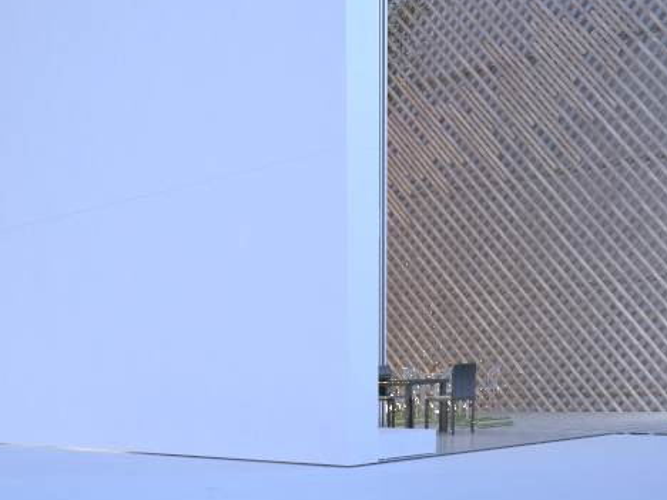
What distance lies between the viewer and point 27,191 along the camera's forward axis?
317 inches

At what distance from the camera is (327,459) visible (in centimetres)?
588

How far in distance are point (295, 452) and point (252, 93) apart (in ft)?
5.49

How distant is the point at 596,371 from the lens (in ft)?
30.9

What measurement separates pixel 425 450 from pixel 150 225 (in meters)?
2.03

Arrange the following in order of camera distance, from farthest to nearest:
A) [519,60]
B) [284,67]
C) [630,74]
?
[519,60] → [630,74] → [284,67]

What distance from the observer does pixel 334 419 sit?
585cm

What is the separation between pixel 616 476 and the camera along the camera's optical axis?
4.97 m

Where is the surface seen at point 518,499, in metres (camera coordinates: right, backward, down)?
(0.68, -4.35, 0.85)

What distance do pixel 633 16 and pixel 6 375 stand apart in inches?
191

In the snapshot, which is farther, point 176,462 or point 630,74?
point 630,74

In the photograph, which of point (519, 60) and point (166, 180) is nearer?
point (166, 180)

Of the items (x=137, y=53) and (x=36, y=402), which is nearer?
(x=137, y=53)

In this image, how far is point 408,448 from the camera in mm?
6112

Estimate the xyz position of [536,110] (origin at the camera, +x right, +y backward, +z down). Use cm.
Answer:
(145, -988, -89)

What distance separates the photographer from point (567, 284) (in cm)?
964

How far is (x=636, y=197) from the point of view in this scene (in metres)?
9.28

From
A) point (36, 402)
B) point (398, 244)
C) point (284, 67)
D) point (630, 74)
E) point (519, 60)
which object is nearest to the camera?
point (284, 67)

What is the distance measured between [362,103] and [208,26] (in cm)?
110

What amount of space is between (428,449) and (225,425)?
3.61 ft

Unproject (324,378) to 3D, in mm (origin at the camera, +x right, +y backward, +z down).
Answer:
(-32, -5913, 571)

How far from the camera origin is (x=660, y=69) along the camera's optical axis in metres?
9.27

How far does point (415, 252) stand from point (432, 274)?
25 centimetres
